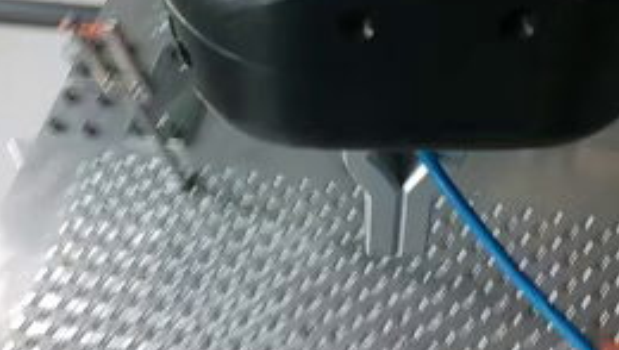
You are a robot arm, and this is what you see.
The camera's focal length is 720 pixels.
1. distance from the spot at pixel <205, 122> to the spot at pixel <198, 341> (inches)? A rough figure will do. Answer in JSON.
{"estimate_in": 7}
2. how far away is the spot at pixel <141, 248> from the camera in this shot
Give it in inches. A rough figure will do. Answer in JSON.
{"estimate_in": 20}
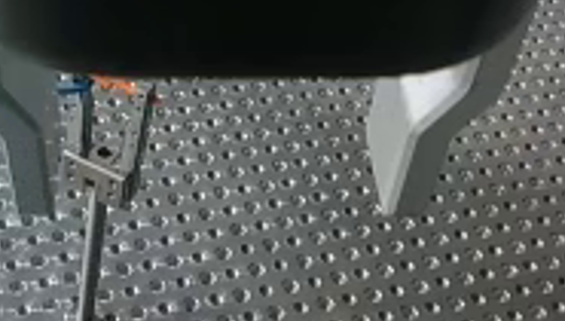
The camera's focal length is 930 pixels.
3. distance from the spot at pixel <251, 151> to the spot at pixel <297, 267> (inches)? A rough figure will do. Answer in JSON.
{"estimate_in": 4}
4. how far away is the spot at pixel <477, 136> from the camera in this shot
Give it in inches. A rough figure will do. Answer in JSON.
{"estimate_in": 25}
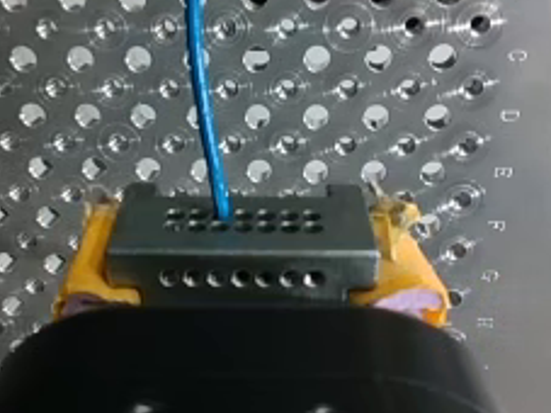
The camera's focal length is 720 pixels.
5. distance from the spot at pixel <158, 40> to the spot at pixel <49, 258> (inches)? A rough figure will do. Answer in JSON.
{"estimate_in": 4}
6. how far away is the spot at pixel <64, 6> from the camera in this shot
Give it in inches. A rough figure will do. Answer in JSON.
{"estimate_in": 9}
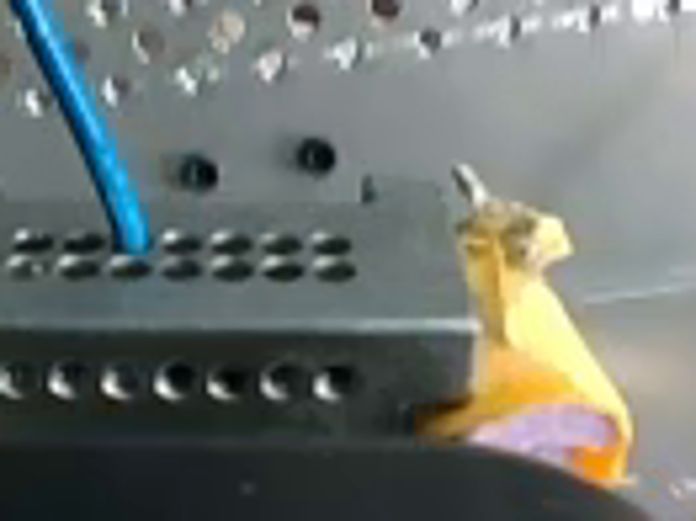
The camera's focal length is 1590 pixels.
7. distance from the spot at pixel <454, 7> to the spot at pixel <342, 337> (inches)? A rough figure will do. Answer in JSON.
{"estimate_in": 12}
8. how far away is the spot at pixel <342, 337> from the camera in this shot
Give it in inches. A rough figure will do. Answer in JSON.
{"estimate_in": 5}
